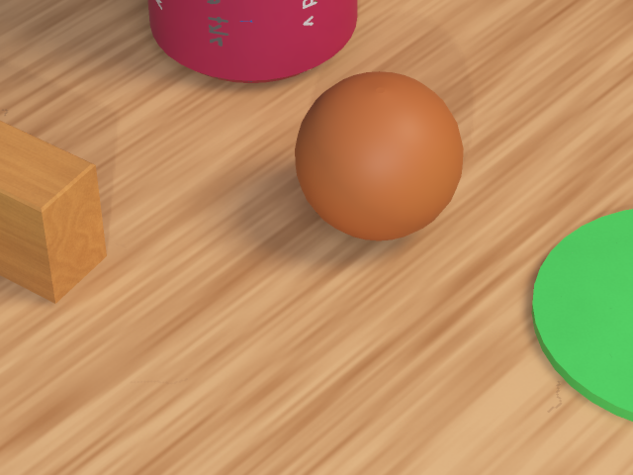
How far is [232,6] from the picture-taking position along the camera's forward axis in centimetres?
63.1

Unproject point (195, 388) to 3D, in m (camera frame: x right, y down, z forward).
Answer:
(-0.037, 0.046, 0.556)

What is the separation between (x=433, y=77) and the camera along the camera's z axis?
0.664 m

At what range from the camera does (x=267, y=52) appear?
64.6 cm

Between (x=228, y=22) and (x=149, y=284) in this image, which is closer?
(x=149, y=284)

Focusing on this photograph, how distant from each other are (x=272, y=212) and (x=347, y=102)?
5.8 centimetres

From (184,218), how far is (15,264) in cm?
6.1

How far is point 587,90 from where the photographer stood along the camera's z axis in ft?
2.157

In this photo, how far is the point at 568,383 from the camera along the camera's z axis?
55.6cm

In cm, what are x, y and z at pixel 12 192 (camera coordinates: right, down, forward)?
(-9.3, -1.4, 55.9)

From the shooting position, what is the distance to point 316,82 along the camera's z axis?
2.172ft

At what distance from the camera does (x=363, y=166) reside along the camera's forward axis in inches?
22.23

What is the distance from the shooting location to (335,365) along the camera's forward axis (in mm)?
562

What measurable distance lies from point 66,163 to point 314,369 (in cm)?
10.0

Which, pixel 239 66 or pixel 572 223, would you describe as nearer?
pixel 572 223

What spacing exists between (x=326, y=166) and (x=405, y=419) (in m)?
0.083
